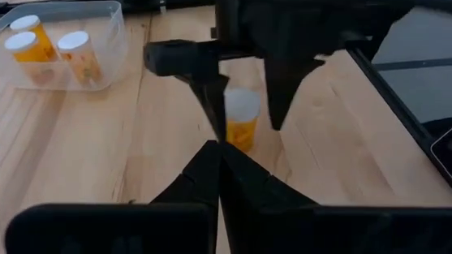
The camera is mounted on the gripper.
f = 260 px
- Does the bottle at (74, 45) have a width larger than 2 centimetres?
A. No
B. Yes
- B
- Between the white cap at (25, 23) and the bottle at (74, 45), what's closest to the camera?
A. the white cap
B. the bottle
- B
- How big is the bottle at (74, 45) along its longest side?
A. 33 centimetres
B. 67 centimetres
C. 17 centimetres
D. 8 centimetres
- D
